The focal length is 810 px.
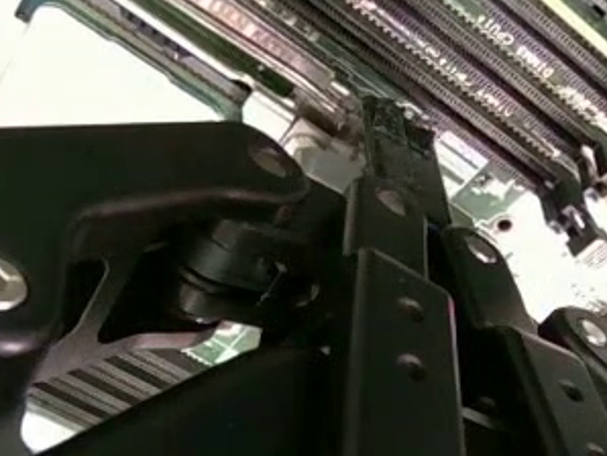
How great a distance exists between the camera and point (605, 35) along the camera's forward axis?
5.63 inches

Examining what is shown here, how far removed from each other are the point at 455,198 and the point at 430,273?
0.049 metres

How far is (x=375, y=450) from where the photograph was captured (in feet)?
0.236

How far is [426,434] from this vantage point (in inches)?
3.06

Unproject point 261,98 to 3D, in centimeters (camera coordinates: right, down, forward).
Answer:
(-0.8, -2.4, 15.2)

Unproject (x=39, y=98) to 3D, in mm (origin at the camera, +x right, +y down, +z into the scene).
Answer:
(-49, -24, 154)

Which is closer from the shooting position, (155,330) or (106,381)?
(155,330)

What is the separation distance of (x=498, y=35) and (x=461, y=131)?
20 mm

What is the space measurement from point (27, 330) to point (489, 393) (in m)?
0.058

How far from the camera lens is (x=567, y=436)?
8.8 centimetres

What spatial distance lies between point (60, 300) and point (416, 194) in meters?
0.073

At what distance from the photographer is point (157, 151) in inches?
4.15

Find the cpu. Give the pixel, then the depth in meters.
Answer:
[119,84], 0.151 meters

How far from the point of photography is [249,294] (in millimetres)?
113

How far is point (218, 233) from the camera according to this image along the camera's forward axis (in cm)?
10.9

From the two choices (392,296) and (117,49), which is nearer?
(392,296)

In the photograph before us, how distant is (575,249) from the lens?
151mm

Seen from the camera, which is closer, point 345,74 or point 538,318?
point 345,74
